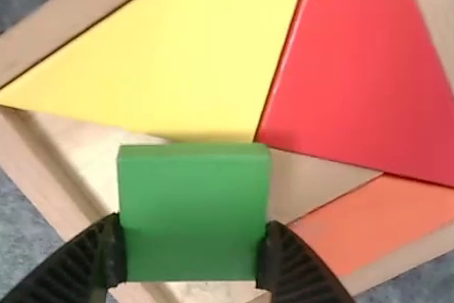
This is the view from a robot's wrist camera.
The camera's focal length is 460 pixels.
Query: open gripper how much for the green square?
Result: 1.4 inches
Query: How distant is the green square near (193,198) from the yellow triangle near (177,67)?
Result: 1.3 inches
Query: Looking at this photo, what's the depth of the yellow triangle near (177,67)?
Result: 4.5 inches
